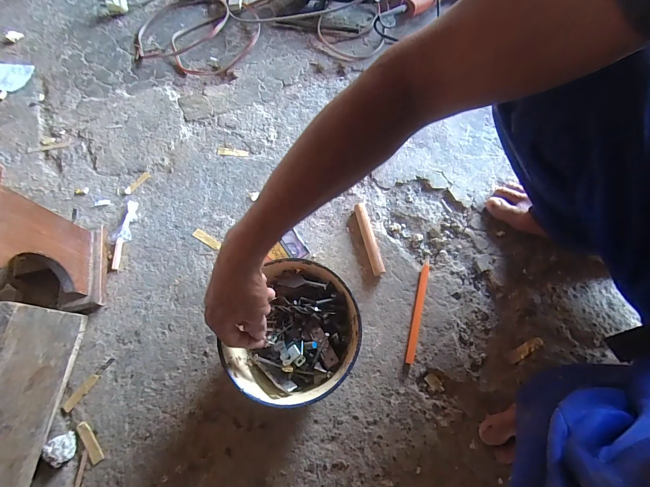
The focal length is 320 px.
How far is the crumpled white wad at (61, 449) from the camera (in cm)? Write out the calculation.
Opposite edges: (42, 459), (76, 436)
Actual size across the view ≈ 5.6 cm
Apparent size = √((76 − 42)² + (459 − 436)²) = 41 px
Depth = focal length × actual size / apparent size = 320 × 5.6 / 41 = 43.7 cm
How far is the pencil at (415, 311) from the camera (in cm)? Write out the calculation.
Opposite edges: (426, 260), (408, 364)
Actual size across the view ≈ 16.7 cm
Apparent size = √((426 − 408)² + (364 − 260)²) = 106 px
Depth = focal length × actual size / apparent size = 320 × 16.7 / 106 = 50.4 cm
